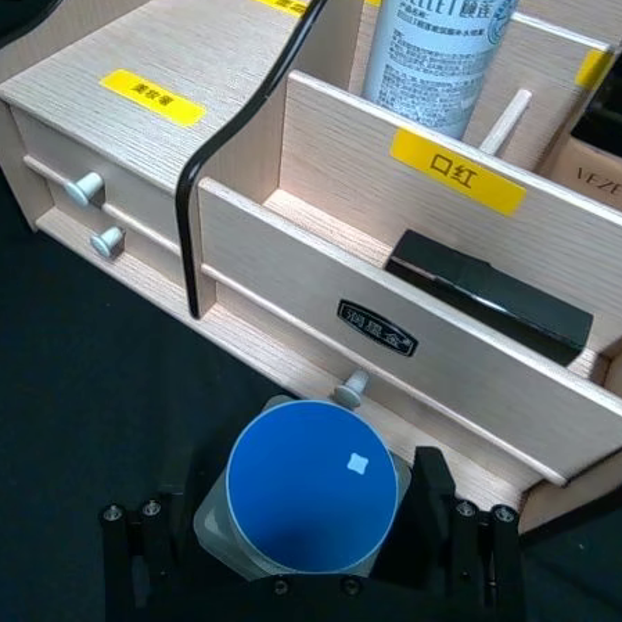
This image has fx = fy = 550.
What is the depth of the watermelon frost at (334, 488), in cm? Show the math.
True size ~ 5.3 cm
Edges: (225, 488), (398, 488)
Apparent size = 398 - 225 = 173 px
Depth = focal length * true size / apparent size = 550 * 5.3 / 173 = 16.8 cm
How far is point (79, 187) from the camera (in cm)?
22.8
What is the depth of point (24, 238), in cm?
28.5
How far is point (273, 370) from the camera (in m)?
0.246
